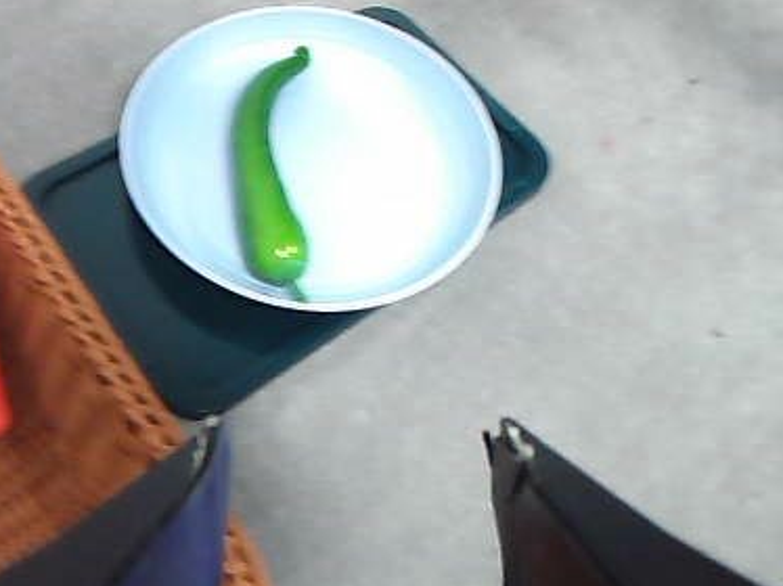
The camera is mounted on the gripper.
The left/right displacement of the pepper relative to the tool tip is 0.052 meters left.
To be level with the pepper, the gripper must still advance 0.366 meters.
The forward distance from the fingertips along the gripper's pointing direction to the plate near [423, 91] is 0.446 meters.
The side offset from the fingertips to the plate works out to 0.036 meters right.
